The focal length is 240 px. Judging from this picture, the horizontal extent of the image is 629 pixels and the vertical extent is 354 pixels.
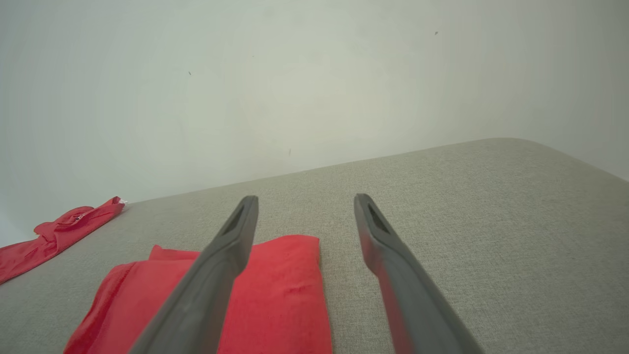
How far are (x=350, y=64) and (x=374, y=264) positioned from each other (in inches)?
21.44

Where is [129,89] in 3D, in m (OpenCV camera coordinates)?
(-0.474, -0.222, 0.607)

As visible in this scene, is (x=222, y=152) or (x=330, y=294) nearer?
(x=330, y=294)

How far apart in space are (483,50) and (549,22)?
141mm

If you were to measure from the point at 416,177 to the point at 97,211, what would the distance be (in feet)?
2.000

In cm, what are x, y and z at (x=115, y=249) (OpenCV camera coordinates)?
(-30.5, 11.3, 36.3)

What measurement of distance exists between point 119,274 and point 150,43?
1.843 feet

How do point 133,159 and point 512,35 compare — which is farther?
point 133,159

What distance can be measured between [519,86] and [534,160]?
291 mm

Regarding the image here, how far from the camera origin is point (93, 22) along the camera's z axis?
0.552 m

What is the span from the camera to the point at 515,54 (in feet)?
1.663

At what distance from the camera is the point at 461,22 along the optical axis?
49.4 centimetres

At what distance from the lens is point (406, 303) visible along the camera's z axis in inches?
2.53

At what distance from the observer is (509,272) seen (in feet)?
0.661

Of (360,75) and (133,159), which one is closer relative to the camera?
(360,75)

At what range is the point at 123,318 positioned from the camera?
19.9cm

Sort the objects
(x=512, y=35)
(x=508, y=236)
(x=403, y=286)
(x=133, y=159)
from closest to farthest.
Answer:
1. (x=403, y=286)
2. (x=508, y=236)
3. (x=512, y=35)
4. (x=133, y=159)

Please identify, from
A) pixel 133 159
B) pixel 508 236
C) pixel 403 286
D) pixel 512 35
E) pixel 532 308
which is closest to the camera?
pixel 403 286

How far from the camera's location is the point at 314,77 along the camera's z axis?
0.563 m

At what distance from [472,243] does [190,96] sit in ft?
2.133

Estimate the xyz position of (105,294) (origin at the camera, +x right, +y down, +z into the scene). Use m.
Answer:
(-0.193, 0.109, 0.215)

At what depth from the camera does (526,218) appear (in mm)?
248

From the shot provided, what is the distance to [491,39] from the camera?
501mm
